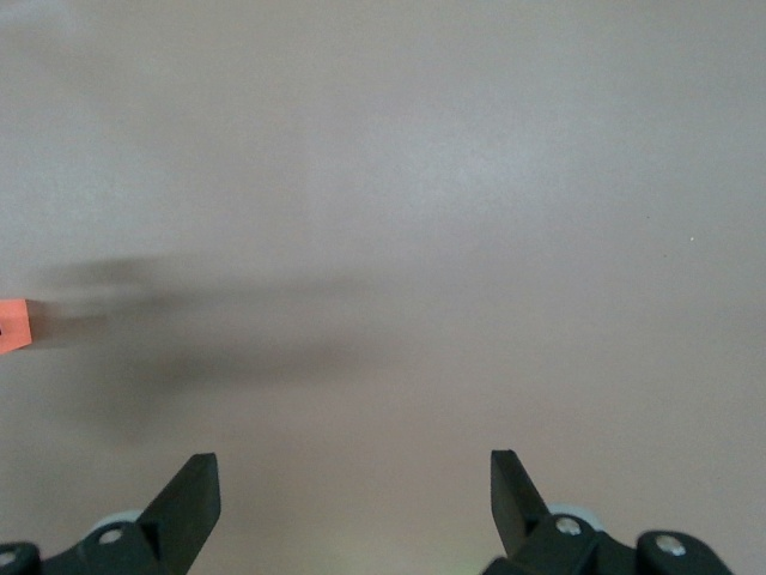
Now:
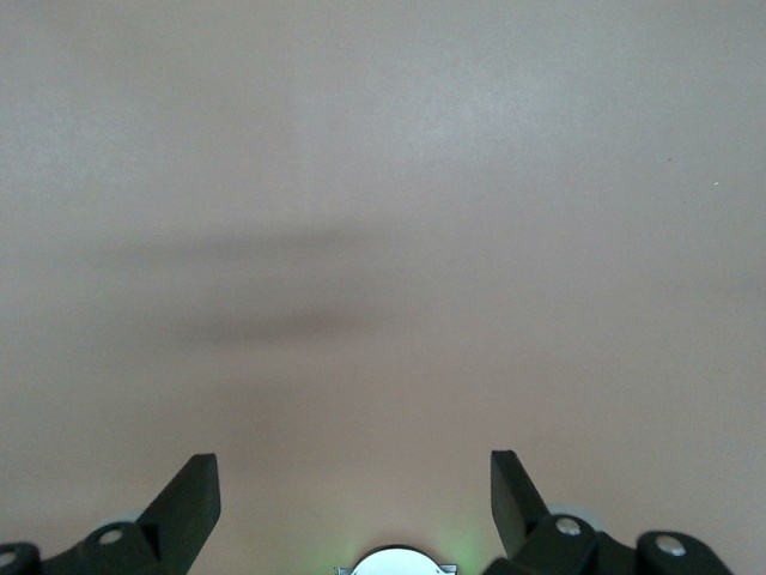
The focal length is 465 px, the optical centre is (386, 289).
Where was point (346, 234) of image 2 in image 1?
[352, 284]
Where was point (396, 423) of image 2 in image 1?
[398, 466]
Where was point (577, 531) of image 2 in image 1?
on the gripper
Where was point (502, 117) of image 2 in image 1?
[493, 180]
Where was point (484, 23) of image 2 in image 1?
[475, 99]
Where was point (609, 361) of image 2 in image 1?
[602, 405]
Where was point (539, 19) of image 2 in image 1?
[524, 96]
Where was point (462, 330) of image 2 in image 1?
[461, 374]
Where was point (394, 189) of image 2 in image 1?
[396, 244]
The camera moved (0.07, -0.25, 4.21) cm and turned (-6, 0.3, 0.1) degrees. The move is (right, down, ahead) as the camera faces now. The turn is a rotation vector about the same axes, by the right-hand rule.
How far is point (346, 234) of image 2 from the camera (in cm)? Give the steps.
In image 1: (352, 284)
Lens distortion: small
With the camera's turn undone = (352, 284) rotated by (6, -0.3, -0.1) degrees = (349, 235)
Shift in x = 349 − 346 = 3 px, too small to triangulate
Depth by eye ≈ 57.1 cm
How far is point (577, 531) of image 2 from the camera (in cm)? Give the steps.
In image 1: it moves with the camera, so can't triangulate
Depth by eye ≈ 10.1 cm
